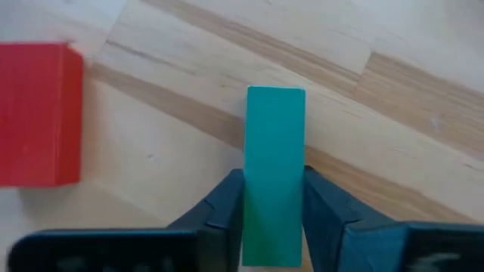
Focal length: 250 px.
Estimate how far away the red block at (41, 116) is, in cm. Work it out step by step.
Physical span: about 5.9 cm
Endpoints: (41, 42), (41, 186)
Span in pixels = 186 - 42 = 144 px
Depth = focal length * physical span / span in pixels = 250 * 5.9 / 144 = 10.2 cm
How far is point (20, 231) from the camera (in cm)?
11.1
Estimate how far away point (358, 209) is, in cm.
6.9
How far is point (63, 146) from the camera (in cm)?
10.1
